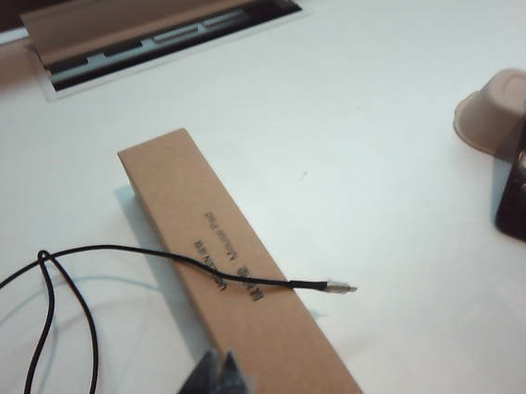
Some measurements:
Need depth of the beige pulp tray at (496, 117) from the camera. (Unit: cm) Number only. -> 45.5
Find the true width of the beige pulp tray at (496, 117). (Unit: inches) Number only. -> 2.6
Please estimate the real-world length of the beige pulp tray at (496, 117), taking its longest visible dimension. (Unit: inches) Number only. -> 3.9
